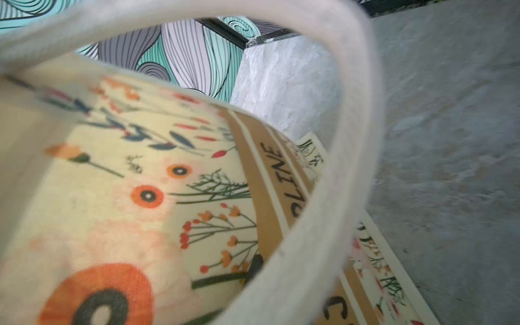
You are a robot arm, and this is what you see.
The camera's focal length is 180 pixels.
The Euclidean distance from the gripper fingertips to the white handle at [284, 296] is 2.9 cm.
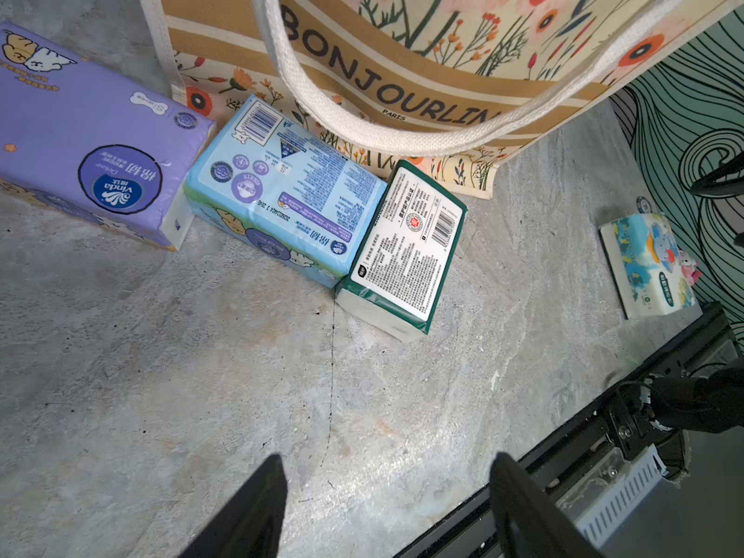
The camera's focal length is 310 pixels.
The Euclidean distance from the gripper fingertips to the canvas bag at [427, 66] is 21.9 cm.
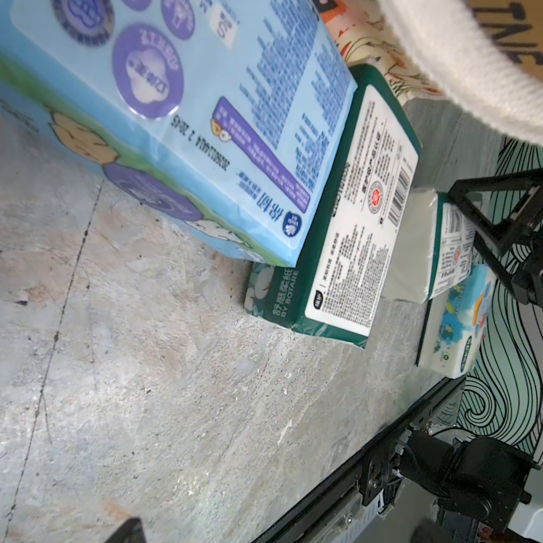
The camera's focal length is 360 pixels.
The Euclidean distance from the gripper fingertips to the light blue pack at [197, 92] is 13.0 cm.
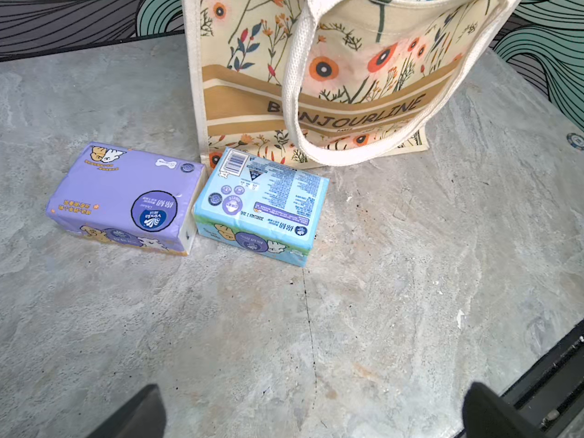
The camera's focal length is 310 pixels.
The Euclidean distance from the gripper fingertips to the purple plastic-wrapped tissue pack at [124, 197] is 32.4 cm.
